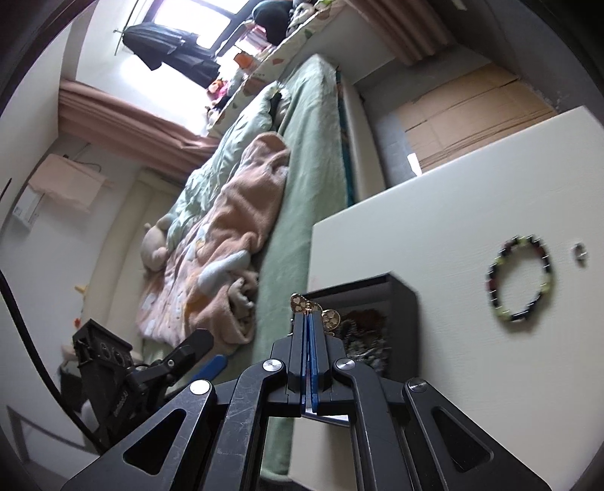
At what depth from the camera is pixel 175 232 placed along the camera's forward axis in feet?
3.778

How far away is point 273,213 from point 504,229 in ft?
1.283

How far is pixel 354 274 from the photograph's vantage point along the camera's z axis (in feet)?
0.858

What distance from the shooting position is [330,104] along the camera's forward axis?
0.675 meters

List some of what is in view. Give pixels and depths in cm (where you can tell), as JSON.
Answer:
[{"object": "beaded bracelet", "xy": [521, 280]}, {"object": "box", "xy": [400, 298], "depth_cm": 16.5}, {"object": "small silver ring", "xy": [580, 254]}]

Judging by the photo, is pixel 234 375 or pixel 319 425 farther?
pixel 234 375

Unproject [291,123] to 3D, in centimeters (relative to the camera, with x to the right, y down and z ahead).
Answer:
(-4.6, -44.8, 66.7)

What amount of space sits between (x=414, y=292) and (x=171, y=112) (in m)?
2.282

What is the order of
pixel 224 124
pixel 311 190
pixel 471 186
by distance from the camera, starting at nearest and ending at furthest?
pixel 471 186 → pixel 311 190 → pixel 224 124

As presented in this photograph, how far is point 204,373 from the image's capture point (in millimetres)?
228

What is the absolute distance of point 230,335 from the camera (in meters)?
0.351

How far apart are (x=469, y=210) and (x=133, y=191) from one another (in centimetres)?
263.1

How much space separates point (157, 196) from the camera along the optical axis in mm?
2011

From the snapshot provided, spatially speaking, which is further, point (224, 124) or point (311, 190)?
point (224, 124)

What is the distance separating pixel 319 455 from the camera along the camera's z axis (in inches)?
7.43

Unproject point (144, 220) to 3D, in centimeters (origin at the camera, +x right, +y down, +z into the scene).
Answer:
(-159.0, -39.0, 187.4)

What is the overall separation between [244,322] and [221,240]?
18.8 cm

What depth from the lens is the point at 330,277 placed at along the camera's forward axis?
11.37 inches
